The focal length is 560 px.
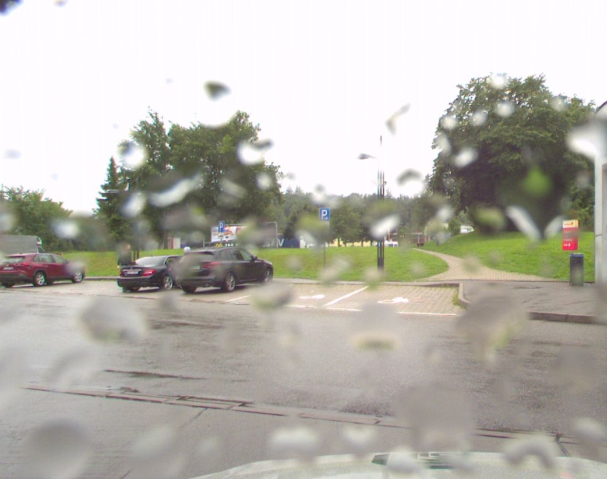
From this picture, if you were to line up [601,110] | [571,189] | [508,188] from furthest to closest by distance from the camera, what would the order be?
[508,188]
[571,189]
[601,110]

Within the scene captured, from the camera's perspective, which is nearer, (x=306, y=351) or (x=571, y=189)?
(x=306, y=351)

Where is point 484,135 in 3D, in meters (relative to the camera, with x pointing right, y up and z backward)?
(13.35, 7.55, -39.64)

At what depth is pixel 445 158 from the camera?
141 ft

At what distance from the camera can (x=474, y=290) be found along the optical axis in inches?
616

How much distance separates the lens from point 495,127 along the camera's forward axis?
39.8 metres

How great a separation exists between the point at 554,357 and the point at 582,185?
36.5 metres

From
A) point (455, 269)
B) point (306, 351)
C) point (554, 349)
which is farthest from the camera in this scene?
point (455, 269)

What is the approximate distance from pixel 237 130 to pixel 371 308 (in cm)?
4418

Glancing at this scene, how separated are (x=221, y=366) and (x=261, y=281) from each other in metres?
15.9

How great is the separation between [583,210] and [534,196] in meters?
4.41

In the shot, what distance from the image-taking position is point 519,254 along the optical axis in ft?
90.1

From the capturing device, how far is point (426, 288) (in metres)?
18.3

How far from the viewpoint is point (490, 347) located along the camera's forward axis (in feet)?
25.6

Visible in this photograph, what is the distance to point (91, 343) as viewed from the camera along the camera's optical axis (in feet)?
32.7

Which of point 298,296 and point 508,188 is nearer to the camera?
point 298,296

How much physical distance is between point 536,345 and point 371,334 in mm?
2758

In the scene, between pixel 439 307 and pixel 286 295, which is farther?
pixel 286 295

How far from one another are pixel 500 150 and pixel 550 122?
14.4ft

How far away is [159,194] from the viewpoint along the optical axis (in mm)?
57938

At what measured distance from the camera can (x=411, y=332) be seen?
9.57m

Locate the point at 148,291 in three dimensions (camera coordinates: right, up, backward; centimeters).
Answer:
(-586, -203, -2386)

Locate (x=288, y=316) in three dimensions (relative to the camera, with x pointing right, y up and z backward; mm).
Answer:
(-251, -1723, -13020)
